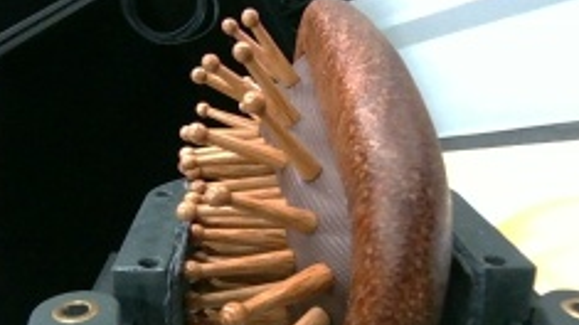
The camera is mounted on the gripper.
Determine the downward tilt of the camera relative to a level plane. 18 deg
